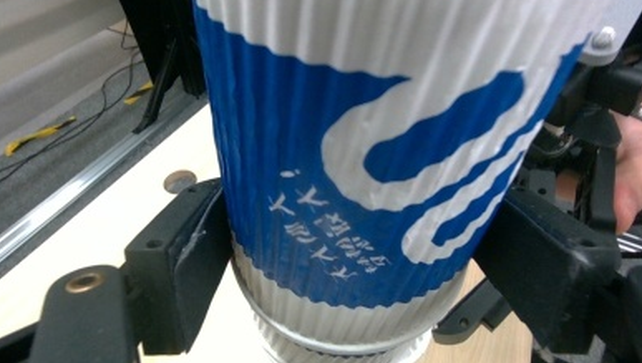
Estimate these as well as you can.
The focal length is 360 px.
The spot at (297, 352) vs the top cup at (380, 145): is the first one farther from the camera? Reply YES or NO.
YES

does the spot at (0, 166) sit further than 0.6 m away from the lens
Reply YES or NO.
YES

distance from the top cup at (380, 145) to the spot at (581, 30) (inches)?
~1.1 in

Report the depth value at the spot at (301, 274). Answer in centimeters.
~7.0 cm

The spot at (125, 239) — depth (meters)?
~0.478 m

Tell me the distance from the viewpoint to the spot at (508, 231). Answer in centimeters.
~8.2 cm

